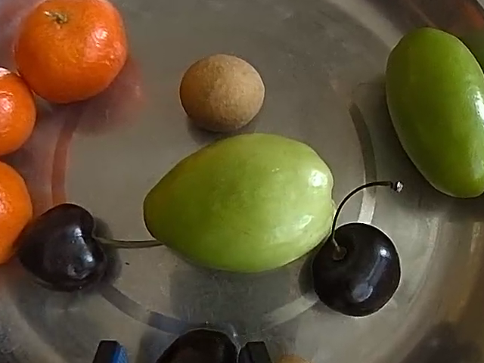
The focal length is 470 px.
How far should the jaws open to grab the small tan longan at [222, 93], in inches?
1.1 in, roughly.
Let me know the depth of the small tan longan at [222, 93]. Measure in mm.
145 mm, roughly.
